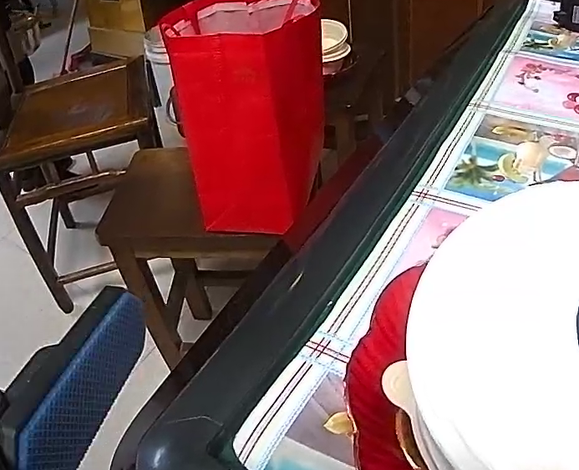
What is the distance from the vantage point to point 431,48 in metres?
1.49

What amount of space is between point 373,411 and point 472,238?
0.254 feet

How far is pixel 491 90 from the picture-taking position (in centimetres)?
46.7

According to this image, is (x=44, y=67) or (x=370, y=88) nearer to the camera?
(x=370, y=88)

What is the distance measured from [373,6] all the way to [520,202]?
1.50m

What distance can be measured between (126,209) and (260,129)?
34.0cm

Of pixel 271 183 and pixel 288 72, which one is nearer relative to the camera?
pixel 288 72

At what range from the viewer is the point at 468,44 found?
55.3cm

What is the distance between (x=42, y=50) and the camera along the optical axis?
305.2 centimetres

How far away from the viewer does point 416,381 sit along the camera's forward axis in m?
0.14

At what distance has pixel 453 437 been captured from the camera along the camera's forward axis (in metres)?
0.13

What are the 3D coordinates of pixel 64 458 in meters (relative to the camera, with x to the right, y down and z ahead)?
(-0.040, 0.041, 0.079)

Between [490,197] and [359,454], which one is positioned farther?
[490,197]

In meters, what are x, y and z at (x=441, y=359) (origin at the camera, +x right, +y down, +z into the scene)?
(0.045, 0.039, 0.149)

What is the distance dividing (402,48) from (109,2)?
1.32 m

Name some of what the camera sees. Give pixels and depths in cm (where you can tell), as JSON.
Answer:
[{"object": "red bag", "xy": [246, 110], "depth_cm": 62.7}, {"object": "white bowl", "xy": [517, 343]}]

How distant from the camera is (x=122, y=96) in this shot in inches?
45.43

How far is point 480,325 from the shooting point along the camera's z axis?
6.20 inches
